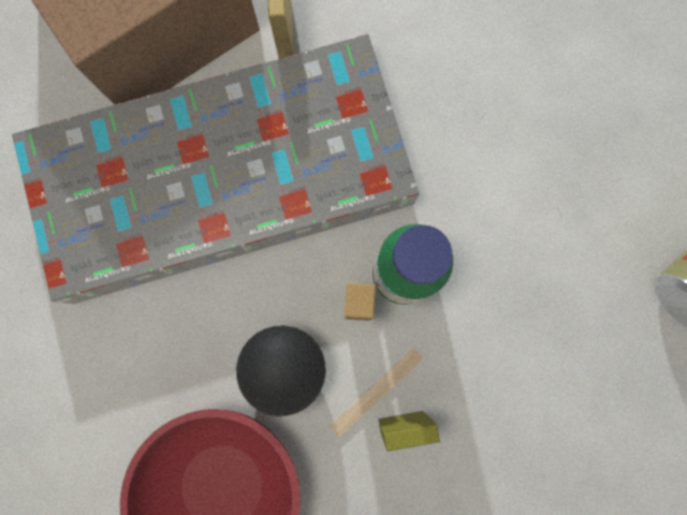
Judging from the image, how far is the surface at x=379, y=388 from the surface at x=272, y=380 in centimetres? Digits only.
8

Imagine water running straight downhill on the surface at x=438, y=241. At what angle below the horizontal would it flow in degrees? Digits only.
0

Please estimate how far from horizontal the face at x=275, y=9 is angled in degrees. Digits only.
3

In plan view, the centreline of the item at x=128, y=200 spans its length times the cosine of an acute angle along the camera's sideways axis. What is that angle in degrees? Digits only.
16

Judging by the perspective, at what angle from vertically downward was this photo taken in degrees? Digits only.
7

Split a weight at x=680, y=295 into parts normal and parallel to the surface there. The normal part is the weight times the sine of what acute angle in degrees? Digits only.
1

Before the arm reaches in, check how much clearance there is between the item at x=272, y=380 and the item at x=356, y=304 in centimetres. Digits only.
2

